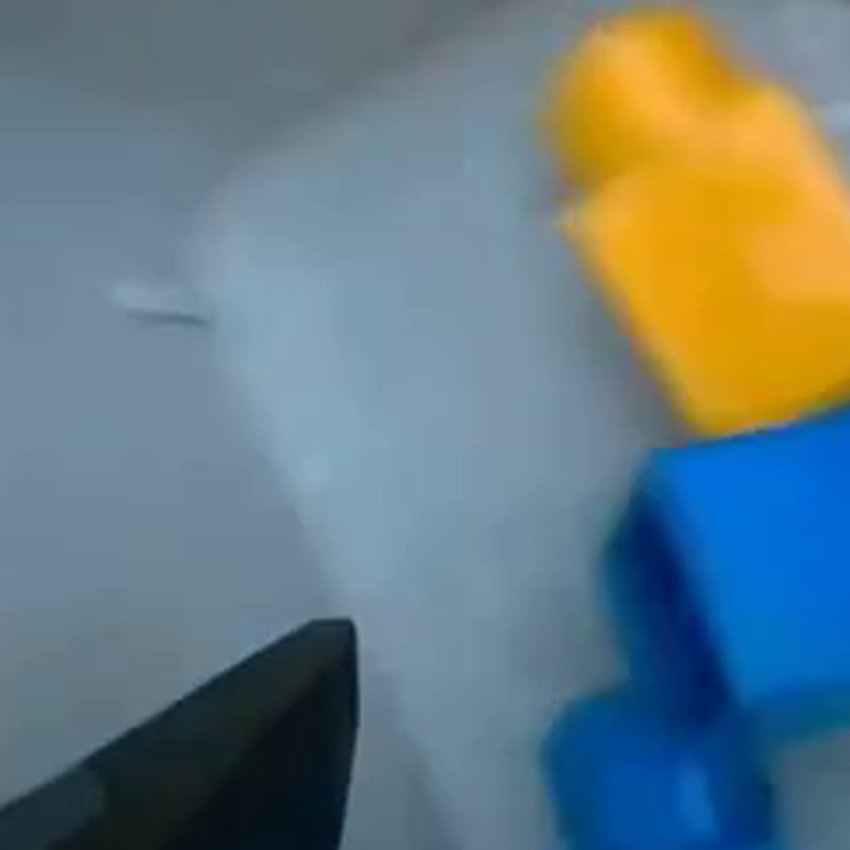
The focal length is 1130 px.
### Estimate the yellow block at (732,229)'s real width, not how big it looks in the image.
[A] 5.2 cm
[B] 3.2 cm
B

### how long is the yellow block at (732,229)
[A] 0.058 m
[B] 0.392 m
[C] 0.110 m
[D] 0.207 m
A

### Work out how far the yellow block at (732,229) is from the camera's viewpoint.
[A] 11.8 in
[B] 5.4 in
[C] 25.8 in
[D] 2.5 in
B

